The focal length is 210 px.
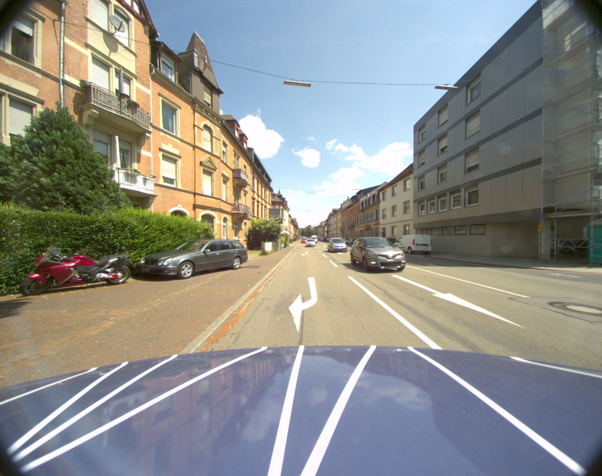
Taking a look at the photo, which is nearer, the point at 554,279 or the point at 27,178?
the point at 27,178

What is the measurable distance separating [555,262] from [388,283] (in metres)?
11.2

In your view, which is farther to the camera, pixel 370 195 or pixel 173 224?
pixel 370 195

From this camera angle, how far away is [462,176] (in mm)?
17515

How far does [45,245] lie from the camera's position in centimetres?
562

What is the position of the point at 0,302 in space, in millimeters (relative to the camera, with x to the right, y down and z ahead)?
(-7294, 1510, 5116)

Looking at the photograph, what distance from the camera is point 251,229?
2711cm

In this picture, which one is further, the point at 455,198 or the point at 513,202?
the point at 455,198

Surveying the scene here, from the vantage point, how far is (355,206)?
5674 centimetres

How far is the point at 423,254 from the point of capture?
2032cm

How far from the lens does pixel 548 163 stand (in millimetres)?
11142

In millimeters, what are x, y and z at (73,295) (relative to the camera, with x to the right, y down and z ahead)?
(-6310, 1533, 5848)

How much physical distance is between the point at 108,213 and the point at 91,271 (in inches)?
92.7

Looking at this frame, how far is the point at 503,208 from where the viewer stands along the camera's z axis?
13902 mm

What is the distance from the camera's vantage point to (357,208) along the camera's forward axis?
178ft

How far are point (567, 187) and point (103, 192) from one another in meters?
21.4

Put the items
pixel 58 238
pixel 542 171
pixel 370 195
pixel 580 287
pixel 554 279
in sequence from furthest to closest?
pixel 370 195 > pixel 542 171 > pixel 554 279 > pixel 580 287 > pixel 58 238

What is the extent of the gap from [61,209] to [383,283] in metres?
10.7

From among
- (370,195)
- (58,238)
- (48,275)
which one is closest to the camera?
(48,275)

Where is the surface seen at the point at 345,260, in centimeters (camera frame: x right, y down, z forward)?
(305, 146, 1502)

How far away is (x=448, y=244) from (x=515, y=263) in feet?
27.2

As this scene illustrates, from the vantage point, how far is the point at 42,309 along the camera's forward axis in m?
4.76

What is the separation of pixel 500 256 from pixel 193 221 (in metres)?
20.6
